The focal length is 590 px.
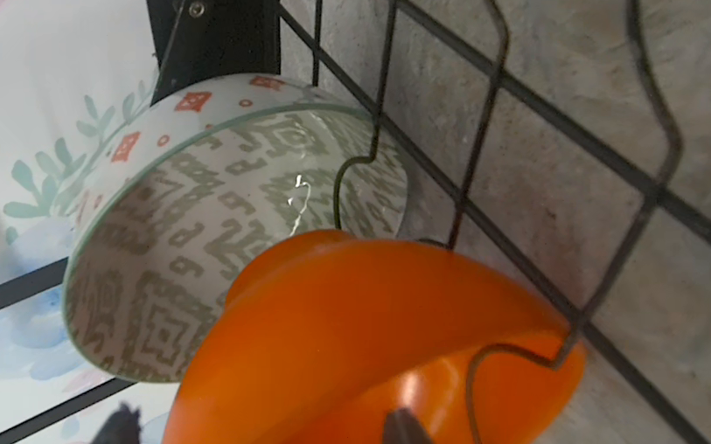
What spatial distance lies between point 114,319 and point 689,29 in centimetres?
17.8

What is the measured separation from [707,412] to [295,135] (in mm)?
140

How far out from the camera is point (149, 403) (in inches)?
21.63

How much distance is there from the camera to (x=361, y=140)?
0.20 metres

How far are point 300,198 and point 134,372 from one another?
8.7cm

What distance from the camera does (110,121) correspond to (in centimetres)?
31.3

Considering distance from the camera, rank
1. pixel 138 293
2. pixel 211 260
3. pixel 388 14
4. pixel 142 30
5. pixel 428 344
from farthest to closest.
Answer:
1. pixel 142 30
2. pixel 211 260
3. pixel 138 293
4. pixel 388 14
5. pixel 428 344

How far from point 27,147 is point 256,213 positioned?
0.491ft

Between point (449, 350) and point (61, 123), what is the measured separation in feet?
0.85

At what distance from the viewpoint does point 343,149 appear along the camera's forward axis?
21.9 centimetres

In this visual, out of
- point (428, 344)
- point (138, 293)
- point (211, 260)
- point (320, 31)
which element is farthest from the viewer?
point (211, 260)

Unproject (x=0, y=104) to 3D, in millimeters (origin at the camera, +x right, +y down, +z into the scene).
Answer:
(-180, -54, 270)

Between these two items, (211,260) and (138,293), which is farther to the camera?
(211,260)

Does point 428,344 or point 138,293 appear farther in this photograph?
point 138,293

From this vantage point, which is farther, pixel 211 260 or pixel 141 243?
pixel 211 260

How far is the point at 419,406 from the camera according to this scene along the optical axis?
20.4 cm

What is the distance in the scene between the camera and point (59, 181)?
0.32 metres

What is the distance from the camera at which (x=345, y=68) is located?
18.6 cm

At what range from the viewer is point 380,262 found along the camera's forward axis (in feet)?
0.46

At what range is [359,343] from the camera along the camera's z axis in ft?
0.40

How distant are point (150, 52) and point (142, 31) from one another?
0.01 meters

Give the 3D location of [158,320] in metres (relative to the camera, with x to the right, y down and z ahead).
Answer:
(-0.074, 0.034, 0.220)

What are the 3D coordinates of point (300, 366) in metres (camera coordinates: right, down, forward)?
(-0.012, 0.026, 0.121)
